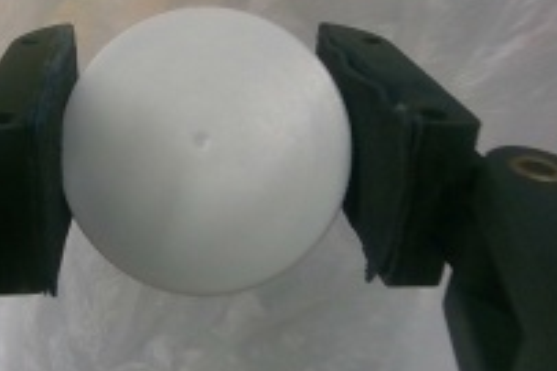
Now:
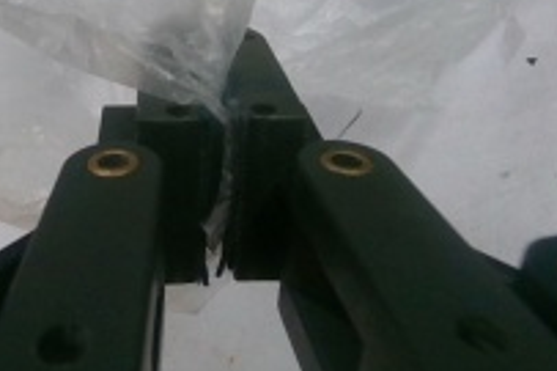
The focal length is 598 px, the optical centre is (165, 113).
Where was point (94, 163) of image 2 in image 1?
on the gripper
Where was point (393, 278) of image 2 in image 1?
on the gripper
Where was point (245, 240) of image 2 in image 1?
on the gripper
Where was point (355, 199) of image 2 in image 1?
on the gripper
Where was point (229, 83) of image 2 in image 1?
on the gripper
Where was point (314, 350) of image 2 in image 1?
on the gripper
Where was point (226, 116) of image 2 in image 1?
on the gripper
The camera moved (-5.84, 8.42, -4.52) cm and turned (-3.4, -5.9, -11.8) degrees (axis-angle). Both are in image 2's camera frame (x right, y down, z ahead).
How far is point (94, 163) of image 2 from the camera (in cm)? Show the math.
Match in image 1: it moves with the camera, so can't triangulate
Depth by eye ≈ 8.2 cm
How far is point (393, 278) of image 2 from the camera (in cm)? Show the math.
Match in image 1: it moves with the camera, so can't triangulate
Depth by eye ≈ 5.9 cm
